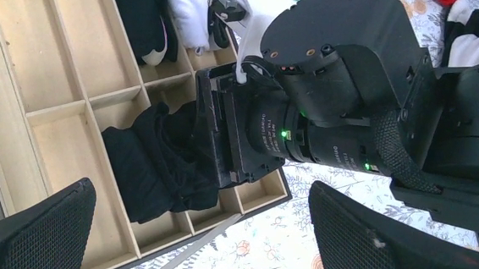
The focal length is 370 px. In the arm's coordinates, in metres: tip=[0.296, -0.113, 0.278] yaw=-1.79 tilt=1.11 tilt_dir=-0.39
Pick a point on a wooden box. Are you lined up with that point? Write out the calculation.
Wooden box: at (57, 85)
Spot straight below the gripper: (132, 202)
Error right in the image ~ -0.079 m
Error up in the image ~ 0.125 m
Image right, in the arm's axes = (cos(yaw), sin(yaw)) = (cos(-1.79), sin(-1.79)) = (-0.217, -0.976)
Image up, in the arm's axes = (-sin(yaw), cos(yaw)) = (0.976, -0.217)
Move = error right * image right + error up * image up = -0.079 * (-0.217, -0.976) + 0.125 * (0.976, -0.217) = (0.139, 0.050) m
Goal = tip + move = (0.296, -0.113) + (0.139, 0.050) = (0.435, -0.063) m
Length of the move = sqrt(0.139**2 + 0.050**2) = 0.148 m
Lined up (within 0.02 m)? 0.148 >= 0.02, so no
